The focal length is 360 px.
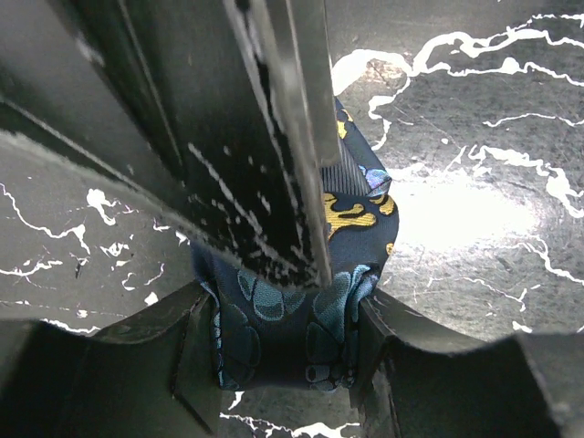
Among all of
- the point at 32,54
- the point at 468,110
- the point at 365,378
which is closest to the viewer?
the point at 32,54

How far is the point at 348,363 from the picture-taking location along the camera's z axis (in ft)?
0.342

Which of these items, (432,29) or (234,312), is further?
(432,29)

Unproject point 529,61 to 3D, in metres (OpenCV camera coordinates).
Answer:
(0.104, -0.070, 0.154)

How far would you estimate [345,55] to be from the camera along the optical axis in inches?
6.36

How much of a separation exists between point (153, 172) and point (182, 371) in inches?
1.70

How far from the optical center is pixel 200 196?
64mm

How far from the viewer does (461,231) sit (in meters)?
0.155

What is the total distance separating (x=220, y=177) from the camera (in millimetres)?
61

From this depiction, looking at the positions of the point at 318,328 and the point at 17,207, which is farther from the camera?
the point at 17,207

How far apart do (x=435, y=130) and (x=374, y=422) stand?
123 millimetres

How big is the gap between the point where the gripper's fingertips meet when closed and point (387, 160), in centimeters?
6.5

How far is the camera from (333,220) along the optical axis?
0.339 feet

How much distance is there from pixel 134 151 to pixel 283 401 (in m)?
0.139

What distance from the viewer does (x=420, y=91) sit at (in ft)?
0.518

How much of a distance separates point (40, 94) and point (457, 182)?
150 millimetres

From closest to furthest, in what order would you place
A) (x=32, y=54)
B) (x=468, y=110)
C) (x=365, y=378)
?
(x=32, y=54) < (x=365, y=378) < (x=468, y=110)

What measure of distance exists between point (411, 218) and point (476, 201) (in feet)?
0.095

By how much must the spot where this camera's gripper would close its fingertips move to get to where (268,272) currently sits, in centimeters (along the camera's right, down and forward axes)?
(-0.3, -0.9, -7.6)

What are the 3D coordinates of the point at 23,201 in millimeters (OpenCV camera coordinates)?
(-134, -10, 174)

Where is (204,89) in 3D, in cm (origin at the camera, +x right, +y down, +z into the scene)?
(-1.3, -1.9, 5.1)

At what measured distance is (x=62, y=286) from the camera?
171mm

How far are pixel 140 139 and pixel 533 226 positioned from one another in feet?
0.526

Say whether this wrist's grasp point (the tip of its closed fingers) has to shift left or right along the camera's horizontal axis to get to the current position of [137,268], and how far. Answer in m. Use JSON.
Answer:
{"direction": "left", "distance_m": 0.072}

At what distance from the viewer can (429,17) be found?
15.8cm

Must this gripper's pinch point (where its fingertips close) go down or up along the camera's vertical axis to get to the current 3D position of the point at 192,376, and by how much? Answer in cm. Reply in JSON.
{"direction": "down", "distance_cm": 1.7}

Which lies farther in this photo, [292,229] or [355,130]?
[355,130]
